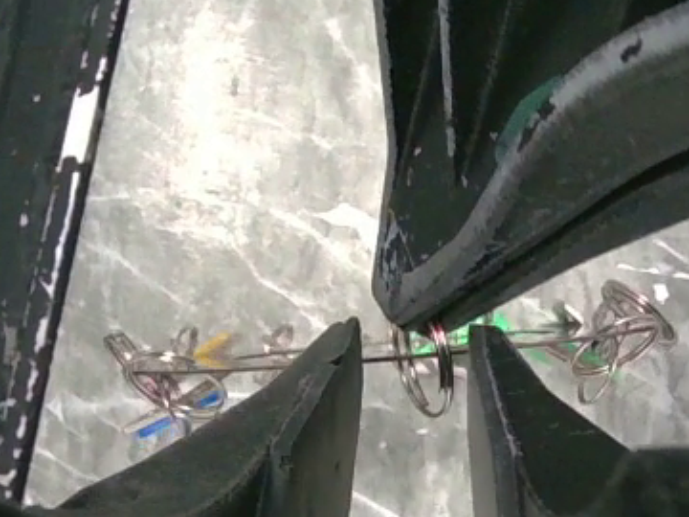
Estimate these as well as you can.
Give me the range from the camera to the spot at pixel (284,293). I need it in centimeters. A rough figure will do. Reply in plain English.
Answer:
The spot at pixel (284,293) lies at roughly 37 centimeters from the camera.
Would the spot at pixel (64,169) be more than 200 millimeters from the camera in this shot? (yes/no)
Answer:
Yes.
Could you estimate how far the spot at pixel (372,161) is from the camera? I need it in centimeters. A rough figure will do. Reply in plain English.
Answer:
The spot at pixel (372,161) lies at roughly 37 centimeters from the camera.
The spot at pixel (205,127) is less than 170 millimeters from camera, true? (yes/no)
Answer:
No.
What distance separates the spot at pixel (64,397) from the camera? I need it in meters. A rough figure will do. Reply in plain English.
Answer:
The camera is separated from the spot at pixel (64,397) by 0.37 meters.
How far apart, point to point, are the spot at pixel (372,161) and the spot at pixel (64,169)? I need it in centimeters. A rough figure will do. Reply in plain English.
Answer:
Measured point to point, the spot at pixel (372,161) and the spot at pixel (64,169) are 14 centimeters apart.
